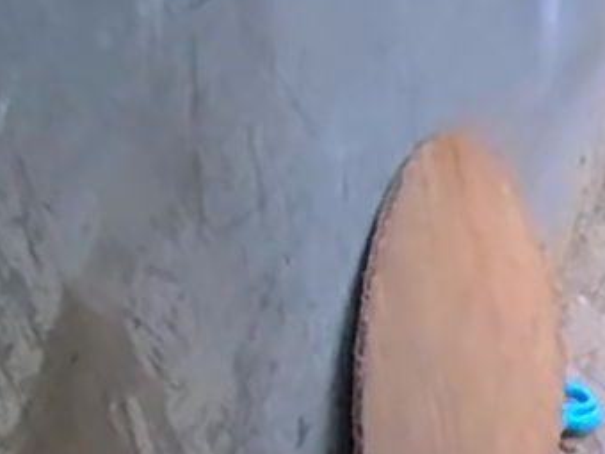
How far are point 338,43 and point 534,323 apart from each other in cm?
56.1

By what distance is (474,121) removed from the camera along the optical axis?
4.072 feet

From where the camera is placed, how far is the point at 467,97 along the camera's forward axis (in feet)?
3.996

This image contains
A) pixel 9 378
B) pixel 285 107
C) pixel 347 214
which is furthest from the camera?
pixel 347 214

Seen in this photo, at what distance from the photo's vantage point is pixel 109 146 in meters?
0.675

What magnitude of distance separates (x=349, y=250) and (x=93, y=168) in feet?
1.290

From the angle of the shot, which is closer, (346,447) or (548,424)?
(346,447)

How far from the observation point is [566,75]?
163.0cm

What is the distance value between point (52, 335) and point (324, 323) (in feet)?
1.230

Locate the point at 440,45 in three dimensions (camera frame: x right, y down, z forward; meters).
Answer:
(0.143, -0.187, 1.142)

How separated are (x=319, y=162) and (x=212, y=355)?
0.691ft

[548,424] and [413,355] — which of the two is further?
[548,424]

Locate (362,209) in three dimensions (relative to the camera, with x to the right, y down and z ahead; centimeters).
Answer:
(5.6, -1.6, 102.5)

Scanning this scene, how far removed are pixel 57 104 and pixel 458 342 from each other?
68.1cm

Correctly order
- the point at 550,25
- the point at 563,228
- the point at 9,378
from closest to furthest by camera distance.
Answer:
the point at 9,378 → the point at 550,25 → the point at 563,228

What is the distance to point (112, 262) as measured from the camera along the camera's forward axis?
688mm

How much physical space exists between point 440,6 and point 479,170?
0.209 m

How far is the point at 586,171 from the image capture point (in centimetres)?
196.5

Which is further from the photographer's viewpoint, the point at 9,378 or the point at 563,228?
the point at 563,228

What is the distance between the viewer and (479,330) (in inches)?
49.00

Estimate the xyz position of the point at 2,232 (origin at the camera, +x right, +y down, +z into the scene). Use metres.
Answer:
(-0.160, 0.003, 0.597)

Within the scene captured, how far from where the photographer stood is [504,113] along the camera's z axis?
134.0cm

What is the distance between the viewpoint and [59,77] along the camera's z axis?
62.4 centimetres
